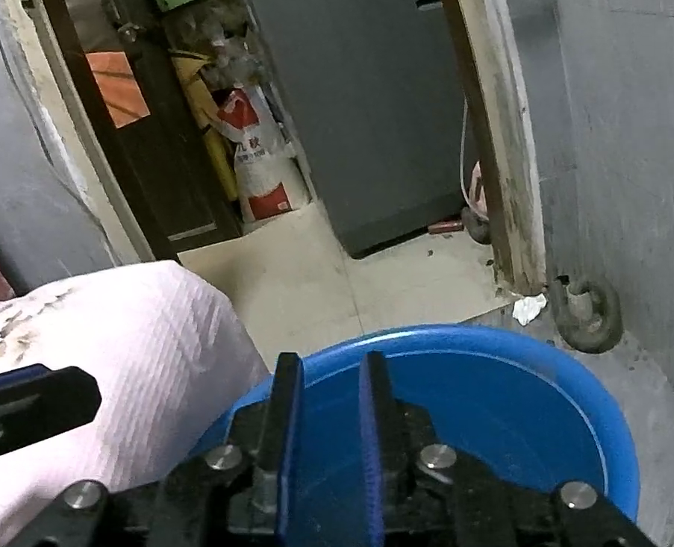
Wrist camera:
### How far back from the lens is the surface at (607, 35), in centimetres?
Maybe 50.5 cm.

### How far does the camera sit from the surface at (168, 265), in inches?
The camera is 13.9 in from the surface at (168, 265).

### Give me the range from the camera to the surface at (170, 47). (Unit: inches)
The surface at (170, 47) sits about 55.4 in away.

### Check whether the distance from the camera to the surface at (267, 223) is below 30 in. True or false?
false

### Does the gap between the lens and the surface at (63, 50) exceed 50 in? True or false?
false

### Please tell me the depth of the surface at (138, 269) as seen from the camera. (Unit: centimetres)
Around 34.4 cm.

